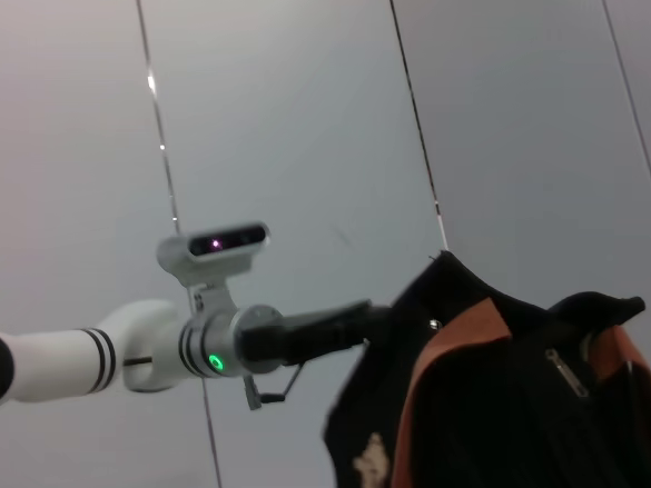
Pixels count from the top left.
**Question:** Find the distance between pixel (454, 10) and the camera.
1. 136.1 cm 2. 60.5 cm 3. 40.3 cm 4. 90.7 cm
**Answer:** 4. 90.7 cm

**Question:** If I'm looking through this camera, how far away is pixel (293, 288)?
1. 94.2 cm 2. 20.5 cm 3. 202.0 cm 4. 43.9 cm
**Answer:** 1. 94.2 cm

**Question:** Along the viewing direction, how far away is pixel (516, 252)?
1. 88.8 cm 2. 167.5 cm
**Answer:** 1. 88.8 cm

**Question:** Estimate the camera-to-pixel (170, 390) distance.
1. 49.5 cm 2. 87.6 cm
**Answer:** 2. 87.6 cm

